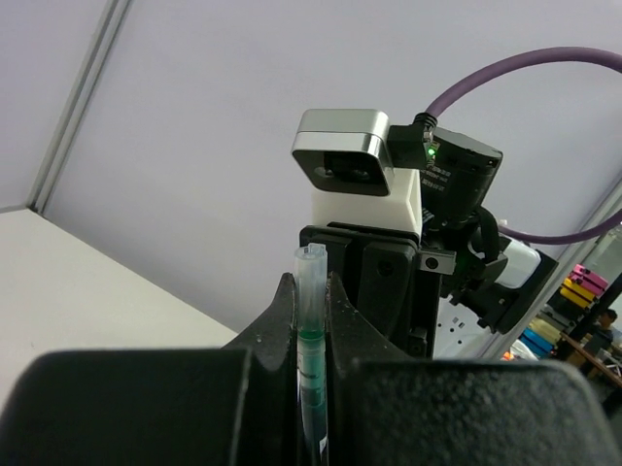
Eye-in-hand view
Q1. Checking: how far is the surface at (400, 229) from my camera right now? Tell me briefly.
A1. The camera sees the surface at (400, 229) at a depth of 0.191 m.

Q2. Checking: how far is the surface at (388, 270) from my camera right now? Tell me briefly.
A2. The camera sees the surface at (388, 270) at a depth of 0.173 m.

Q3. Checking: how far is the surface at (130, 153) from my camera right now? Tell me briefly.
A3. The camera sees the surface at (130, 153) at a depth of 0.807 m.

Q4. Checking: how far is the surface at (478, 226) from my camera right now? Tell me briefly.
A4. The camera sees the surface at (478, 226) at a depth of 0.280 m.

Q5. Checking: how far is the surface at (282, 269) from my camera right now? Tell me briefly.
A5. The camera sees the surface at (282, 269) at a depth of 0.828 m.

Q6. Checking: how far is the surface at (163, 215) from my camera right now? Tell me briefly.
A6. The camera sees the surface at (163, 215) at a depth of 0.827 m.

